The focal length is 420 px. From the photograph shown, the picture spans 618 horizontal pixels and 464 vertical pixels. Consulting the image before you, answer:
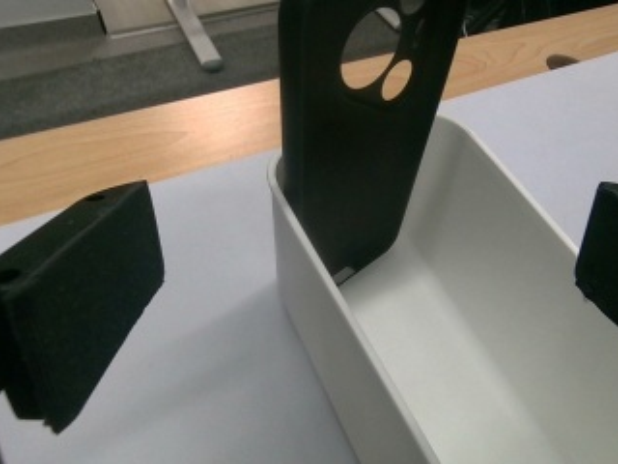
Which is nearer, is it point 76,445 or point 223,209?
point 76,445

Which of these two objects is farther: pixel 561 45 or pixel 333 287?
pixel 561 45

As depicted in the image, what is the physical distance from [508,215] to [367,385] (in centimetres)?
9.8

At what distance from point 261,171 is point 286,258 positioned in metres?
0.127

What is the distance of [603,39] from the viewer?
1.559 ft

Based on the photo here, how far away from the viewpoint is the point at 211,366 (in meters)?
0.212

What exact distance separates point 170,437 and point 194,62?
1.445m

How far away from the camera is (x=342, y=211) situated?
0.638 feet

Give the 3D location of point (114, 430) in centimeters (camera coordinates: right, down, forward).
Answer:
(-8.6, 8.9, 19.3)

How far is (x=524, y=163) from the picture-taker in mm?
313

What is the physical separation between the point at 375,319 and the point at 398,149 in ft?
0.314

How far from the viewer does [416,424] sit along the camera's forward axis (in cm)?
11.2

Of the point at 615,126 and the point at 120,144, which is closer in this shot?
the point at 120,144

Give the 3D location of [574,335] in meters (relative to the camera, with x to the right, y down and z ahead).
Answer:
(0.108, 0.042, 0.161)

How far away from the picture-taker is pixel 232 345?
21.8 centimetres

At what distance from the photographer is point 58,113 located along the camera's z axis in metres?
1.248

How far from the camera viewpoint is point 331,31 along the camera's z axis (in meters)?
0.120

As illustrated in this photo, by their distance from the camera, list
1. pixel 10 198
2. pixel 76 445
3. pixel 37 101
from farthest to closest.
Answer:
pixel 37 101 > pixel 10 198 > pixel 76 445

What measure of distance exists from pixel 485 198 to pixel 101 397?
7.87 inches

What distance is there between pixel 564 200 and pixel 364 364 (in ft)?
0.807

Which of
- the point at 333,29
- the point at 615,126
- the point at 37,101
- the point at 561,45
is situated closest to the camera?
the point at 333,29

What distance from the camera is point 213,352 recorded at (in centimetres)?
21.6

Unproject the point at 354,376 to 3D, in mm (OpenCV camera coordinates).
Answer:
(16, 50, 146)
